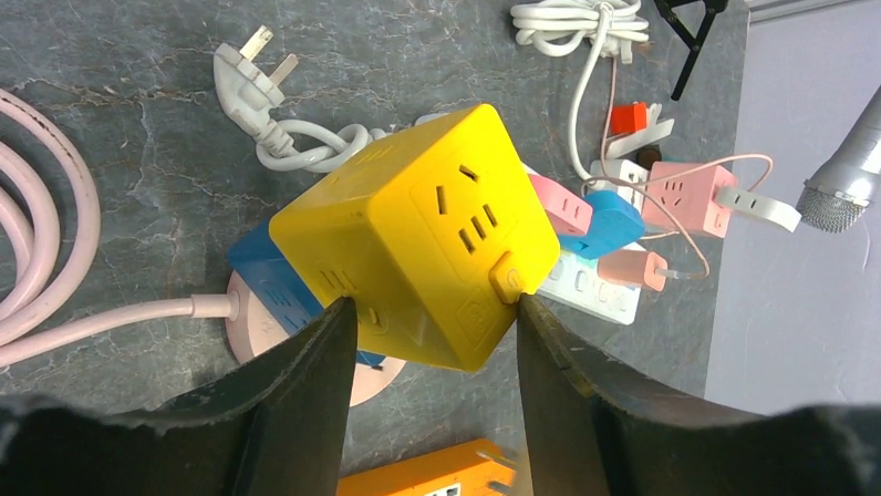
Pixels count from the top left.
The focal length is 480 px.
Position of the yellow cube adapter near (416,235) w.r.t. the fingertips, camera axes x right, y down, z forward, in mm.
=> (-4, -22, -29)
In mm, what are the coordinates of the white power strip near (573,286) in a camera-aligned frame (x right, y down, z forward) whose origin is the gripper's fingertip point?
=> (112, 12, 240)
